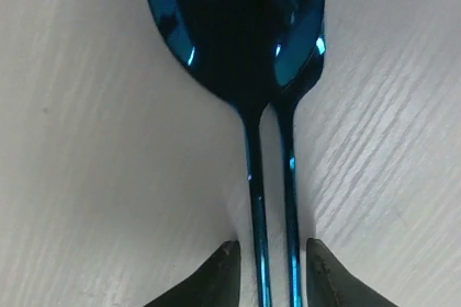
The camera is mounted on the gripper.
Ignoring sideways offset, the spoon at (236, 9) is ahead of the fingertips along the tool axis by 0.8 in.
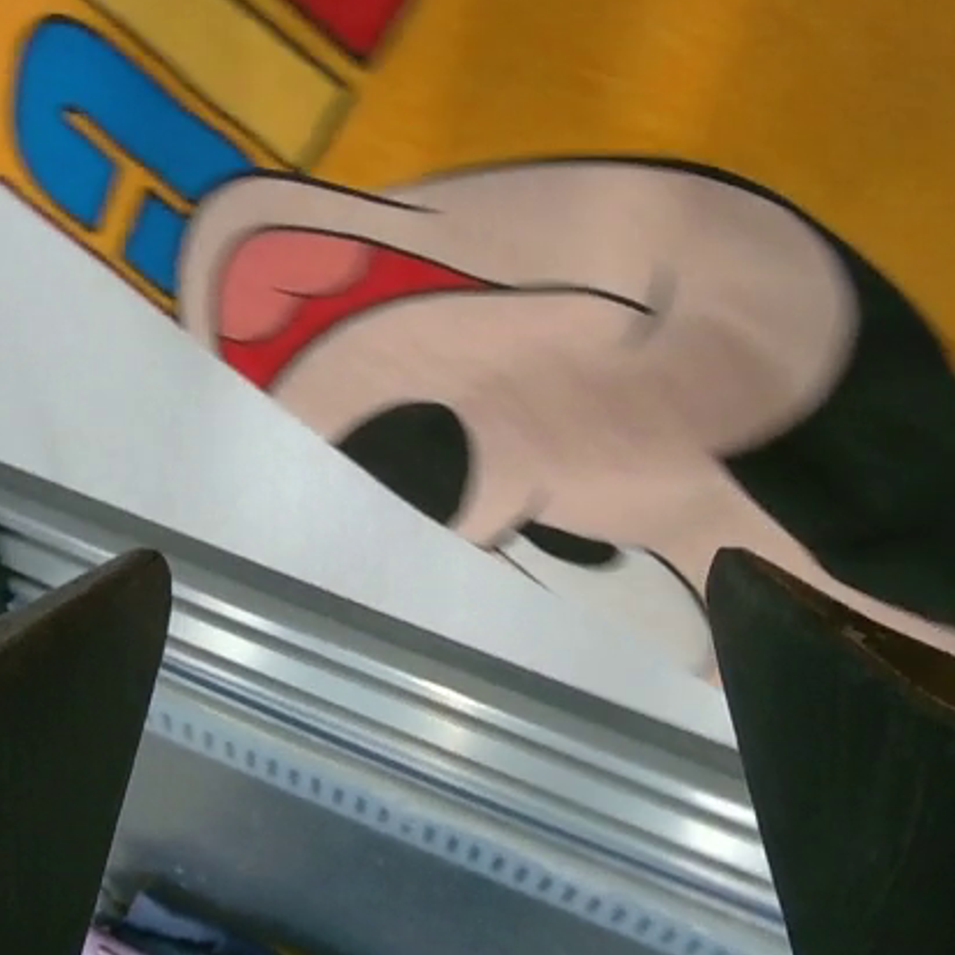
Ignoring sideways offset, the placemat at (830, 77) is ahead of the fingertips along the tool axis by 2.7 in.
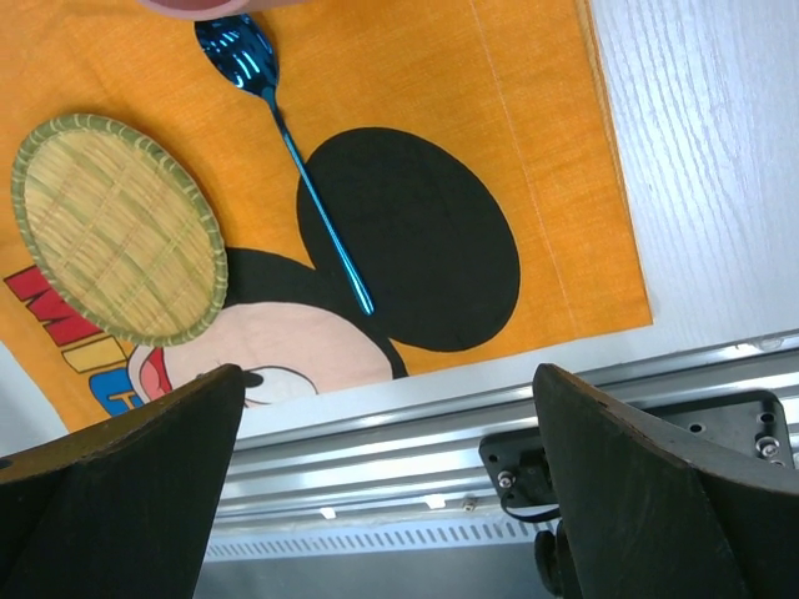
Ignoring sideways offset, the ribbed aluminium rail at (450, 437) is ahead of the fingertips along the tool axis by 3.5 in.
